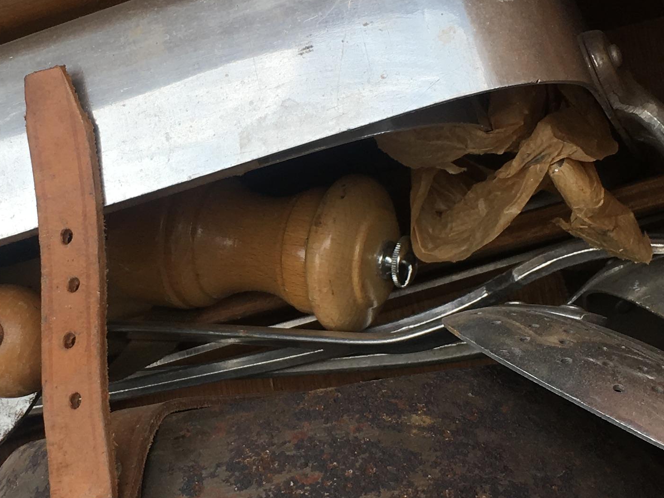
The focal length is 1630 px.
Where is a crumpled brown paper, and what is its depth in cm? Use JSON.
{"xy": [513, 184], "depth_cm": 56.7}
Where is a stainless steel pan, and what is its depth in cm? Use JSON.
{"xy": [146, 106], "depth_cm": 54.5}
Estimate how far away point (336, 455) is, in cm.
53.2
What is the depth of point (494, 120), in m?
0.55
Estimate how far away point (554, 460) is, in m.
0.54
